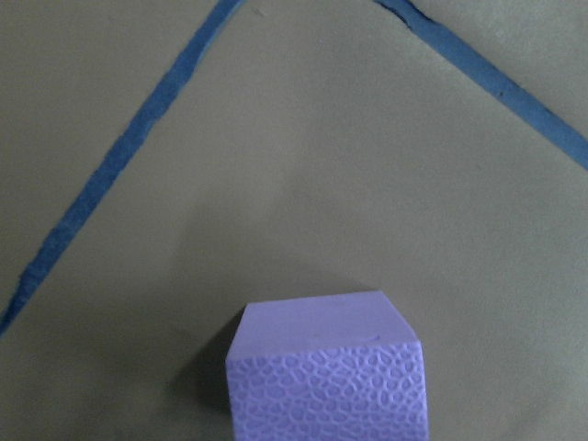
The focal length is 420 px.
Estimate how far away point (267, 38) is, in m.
0.18
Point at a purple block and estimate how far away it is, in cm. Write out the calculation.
Location: (327, 367)
Edges: (227, 377), (423, 364)
Size in pixels = √((423 - 227)² + (377 - 364)²) = 196 px
True size ≈ 6.1 cm
Depth = focal length × true size / size in pixels = 420 × 6.1 / 196 = 13.1 cm
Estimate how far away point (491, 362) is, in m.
0.19
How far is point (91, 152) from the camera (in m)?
0.18
